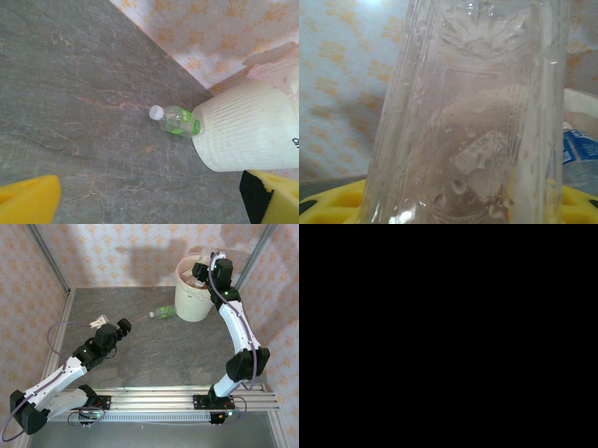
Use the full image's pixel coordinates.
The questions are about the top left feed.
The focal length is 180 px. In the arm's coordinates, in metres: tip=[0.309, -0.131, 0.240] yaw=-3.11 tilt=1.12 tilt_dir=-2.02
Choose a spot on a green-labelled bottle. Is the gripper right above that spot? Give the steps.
Green-labelled bottle: at (180, 122)
Going straight down, the gripper lands at: (35, 196)
Offset right in the picture ~ 0.250 m
Offset up in the picture ~ 0.162 m
Picture right, in the arm's axes = (cos(yaw), sin(yaw)) = (cos(-3.11), sin(-3.11)) = (-1.000, -0.032)
Picture up, in the arm's axes = (-sin(yaw), cos(yaw)) = (0.032, -1.000)
Move = offset right * picture right + offset up * picture up = 0.250 * (-1.000, -0.032) + 0.162 * (0.032, -1.000) = (-0.245, -0.170) m
Goal = tip + move = (0.309, -0.131) + (-0.245, -0.170) = (0.064, -0.301) m
Distance to move = sqrt((-0.245)**2 + (-0.170)**2) = 0.298 m
Lined up (within 0.02 m)? 0.298 >= 0.02, so no
